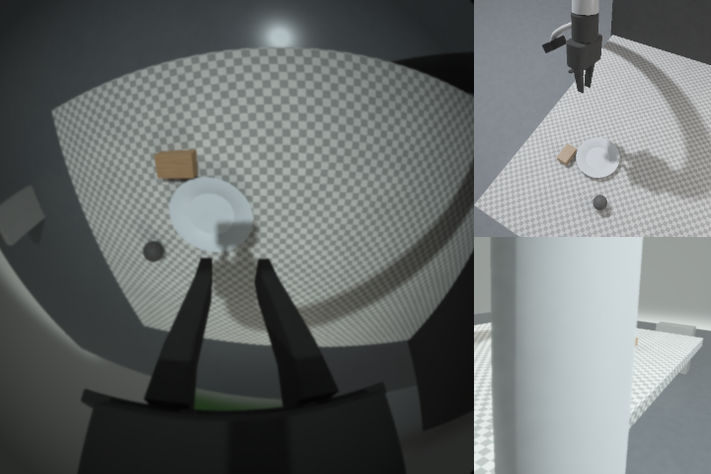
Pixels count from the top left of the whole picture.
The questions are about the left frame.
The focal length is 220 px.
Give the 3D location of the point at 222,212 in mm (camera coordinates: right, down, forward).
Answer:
(-24, -42, 359)

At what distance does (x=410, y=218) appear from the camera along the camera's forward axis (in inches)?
12.17

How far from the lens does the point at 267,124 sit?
27.0cm

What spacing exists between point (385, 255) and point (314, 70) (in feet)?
1.147

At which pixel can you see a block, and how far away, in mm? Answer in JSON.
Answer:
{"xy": [176, 164], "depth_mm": 298}

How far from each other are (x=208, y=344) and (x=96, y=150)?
234.0cm

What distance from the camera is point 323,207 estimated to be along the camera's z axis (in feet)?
1.086

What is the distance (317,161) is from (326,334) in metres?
0.483

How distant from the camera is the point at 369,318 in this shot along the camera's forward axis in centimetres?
48.1

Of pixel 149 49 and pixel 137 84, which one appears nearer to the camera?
pixel 137 84

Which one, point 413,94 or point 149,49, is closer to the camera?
point 413,94

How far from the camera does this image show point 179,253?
0.435m

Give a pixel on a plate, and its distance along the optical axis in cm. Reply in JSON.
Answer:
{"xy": [210, 214], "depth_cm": 36.5}

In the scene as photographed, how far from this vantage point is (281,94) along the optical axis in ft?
0.795

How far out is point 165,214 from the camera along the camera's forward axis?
383 millimetres

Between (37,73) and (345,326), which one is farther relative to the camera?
(37,73)

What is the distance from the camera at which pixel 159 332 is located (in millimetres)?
2252

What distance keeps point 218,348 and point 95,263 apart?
5.243 feet

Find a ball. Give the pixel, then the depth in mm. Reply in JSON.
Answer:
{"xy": [153, 251], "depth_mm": 394}

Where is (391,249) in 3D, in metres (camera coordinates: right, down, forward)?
(0.307, 0.023, 0.352)
